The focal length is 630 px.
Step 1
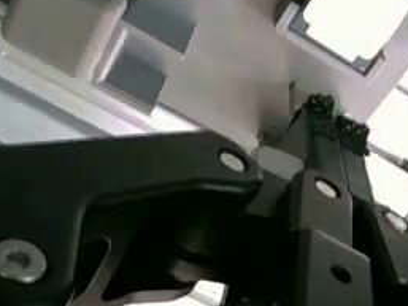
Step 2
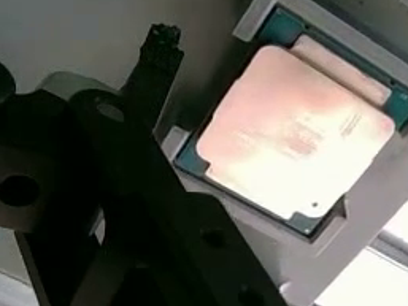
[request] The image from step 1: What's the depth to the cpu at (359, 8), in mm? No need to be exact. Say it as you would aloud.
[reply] three hundred two millimetres
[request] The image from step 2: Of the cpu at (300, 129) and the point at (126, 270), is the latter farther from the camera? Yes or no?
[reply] no
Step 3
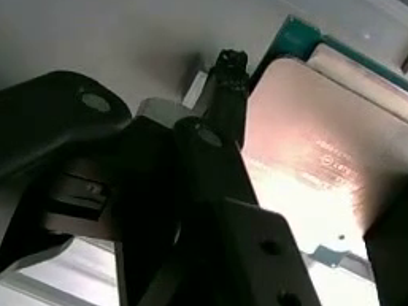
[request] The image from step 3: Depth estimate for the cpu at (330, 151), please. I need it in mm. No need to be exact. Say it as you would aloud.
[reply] one hundred forty millimetres
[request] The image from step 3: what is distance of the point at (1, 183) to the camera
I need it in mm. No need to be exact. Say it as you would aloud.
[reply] eighty-seven millimetres
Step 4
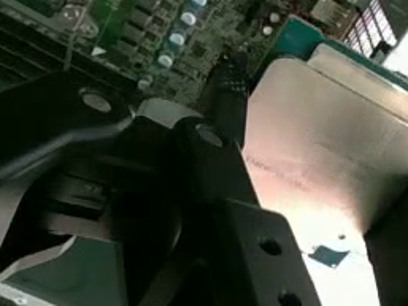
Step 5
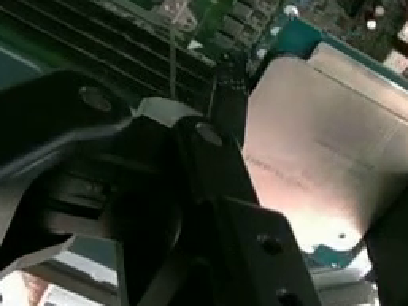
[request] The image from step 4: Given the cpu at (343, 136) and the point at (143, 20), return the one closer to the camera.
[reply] the cpu at (343, 136)
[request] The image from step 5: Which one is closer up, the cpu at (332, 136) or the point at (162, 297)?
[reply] the point at (162, 297)
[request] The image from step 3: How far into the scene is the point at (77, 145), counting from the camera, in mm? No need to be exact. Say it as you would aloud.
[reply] one hundred one millimetres
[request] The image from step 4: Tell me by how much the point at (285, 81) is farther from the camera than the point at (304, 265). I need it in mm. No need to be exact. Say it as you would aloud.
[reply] fifty-two millimetres
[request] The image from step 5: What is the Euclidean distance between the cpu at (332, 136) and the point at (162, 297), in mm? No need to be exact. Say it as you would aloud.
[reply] sixty-one millimetres
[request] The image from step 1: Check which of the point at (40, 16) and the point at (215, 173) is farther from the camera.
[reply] the point at (40, 16)
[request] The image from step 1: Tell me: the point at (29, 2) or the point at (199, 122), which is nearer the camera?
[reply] the point at (29, 2)
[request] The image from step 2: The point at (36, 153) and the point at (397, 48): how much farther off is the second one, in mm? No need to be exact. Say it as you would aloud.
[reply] sixty-five millimetres
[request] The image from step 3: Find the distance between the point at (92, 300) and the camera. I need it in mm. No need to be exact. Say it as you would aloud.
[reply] two hundred seventy-one millimetres
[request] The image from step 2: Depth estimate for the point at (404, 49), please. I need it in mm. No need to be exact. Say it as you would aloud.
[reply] one hundred sixty-five millimetres
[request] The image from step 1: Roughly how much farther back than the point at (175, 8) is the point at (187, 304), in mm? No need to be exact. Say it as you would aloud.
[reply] one hundred nine millimetres
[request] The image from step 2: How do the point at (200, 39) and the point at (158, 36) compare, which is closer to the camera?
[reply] the point at (158, 36)
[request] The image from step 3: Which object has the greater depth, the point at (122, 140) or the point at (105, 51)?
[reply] the point at (105, 51)
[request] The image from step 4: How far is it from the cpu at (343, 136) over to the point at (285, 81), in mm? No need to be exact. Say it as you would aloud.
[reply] nineteen millimetres
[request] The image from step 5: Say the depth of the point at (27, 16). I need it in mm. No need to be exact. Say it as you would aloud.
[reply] three hundred sixty-three millimetres
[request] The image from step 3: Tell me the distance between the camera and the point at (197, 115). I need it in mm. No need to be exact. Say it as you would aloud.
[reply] one hundred thirty-two millimetres
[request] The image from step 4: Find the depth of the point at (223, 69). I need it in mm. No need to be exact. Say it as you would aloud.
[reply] one hundred forty-four millimetres
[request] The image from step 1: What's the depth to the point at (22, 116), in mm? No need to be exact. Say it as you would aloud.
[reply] three hundred seventy-nine millimetres
